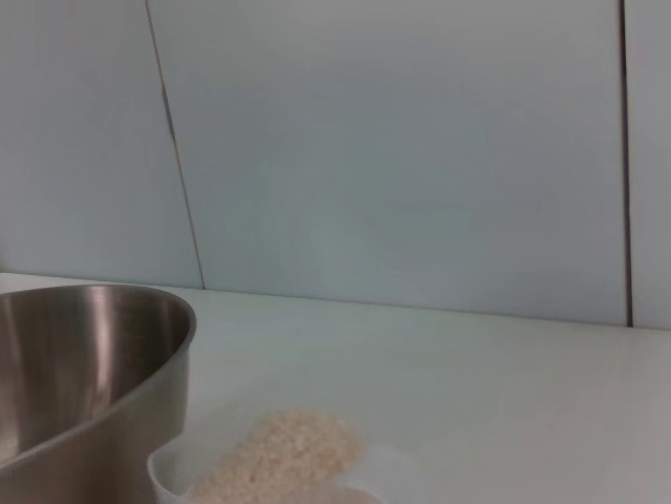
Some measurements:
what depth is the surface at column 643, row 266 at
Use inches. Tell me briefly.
It's roughly 16.6 in from the lens.
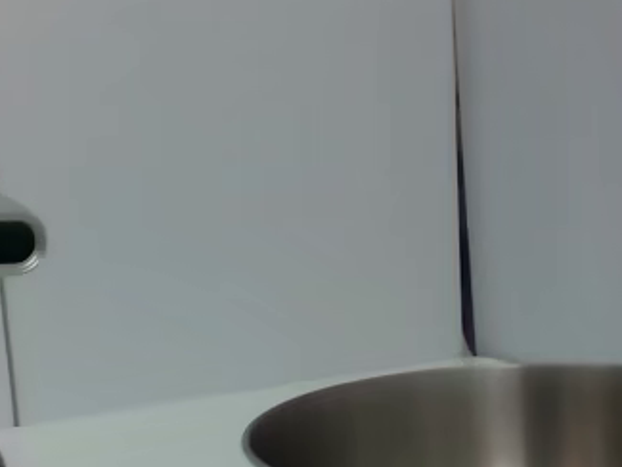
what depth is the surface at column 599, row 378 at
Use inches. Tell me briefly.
It's roughly 20.8 in from the lens.
